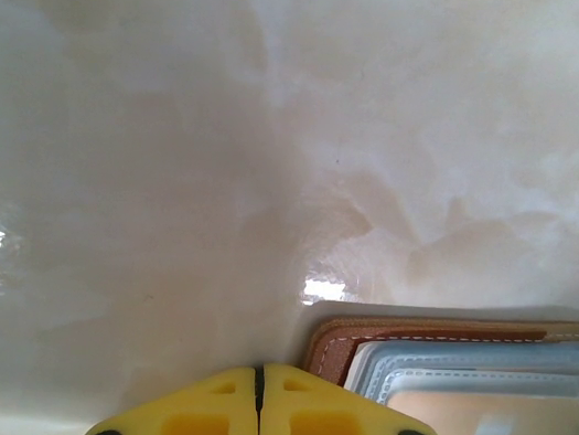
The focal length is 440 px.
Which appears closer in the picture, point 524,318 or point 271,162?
point 271,162

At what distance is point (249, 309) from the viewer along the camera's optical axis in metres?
0.082

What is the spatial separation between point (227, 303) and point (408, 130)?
0.144ft

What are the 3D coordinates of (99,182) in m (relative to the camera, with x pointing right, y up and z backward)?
(-0.029, 0.005, -0.064)

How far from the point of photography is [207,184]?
0.069 m

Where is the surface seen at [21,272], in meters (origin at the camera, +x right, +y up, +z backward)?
(-0.043, -0.009, -0.066)

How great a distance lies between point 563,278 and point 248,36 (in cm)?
8.8

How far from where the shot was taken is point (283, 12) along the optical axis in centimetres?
6.1

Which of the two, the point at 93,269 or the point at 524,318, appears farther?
the point at 524,318

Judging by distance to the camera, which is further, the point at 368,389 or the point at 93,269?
the point at 368,389

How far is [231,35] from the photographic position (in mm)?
60

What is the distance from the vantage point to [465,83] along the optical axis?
2.89 inches

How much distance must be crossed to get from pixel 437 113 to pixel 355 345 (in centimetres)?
4.6

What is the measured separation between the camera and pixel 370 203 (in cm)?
7.9

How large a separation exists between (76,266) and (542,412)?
11.0 cm

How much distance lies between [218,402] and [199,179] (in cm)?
3.7

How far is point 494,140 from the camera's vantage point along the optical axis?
0.263 ft

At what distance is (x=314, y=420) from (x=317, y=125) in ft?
0.155

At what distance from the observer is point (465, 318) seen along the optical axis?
0.099m

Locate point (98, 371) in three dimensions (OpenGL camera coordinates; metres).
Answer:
(-0.036, -0.029, -0.078)

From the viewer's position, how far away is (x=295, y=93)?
0.066 meters
